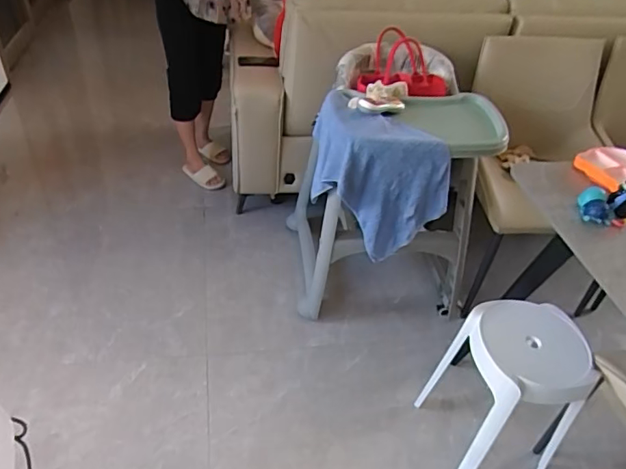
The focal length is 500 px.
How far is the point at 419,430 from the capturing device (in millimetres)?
1543

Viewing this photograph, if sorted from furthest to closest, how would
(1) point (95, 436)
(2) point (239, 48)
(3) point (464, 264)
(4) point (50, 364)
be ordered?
(2) point (239, 48), (3) point (464, 264), (4) point (50, 364), (1) point (95, 436)

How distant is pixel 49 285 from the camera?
5.952ft

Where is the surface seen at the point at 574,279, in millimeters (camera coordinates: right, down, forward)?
(946, 164, 1901)

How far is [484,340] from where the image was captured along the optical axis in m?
1.289

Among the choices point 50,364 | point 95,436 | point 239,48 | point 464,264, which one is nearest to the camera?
point 95,436

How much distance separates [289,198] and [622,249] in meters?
1.381

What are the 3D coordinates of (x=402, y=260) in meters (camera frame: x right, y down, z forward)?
(0.344, 0.101, 1.986)

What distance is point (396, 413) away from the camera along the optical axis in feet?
5.188

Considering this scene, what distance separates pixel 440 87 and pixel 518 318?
743 millimetres

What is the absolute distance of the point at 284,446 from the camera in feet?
4.748

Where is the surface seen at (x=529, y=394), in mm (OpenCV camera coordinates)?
(477, 357, 1152)

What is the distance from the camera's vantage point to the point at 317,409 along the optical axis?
1.559 meters

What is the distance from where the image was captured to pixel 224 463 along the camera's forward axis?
1367 mm

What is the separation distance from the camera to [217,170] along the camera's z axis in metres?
2.574

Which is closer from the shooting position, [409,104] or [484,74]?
[409,104]

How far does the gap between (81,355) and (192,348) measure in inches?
14.43

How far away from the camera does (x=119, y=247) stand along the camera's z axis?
2001 millimetres

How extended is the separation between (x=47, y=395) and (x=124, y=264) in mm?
580

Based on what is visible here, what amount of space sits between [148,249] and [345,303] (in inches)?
34.87

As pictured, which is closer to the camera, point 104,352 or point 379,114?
point 379,114

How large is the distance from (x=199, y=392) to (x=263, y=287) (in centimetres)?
55.5

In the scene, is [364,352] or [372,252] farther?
[364,352]
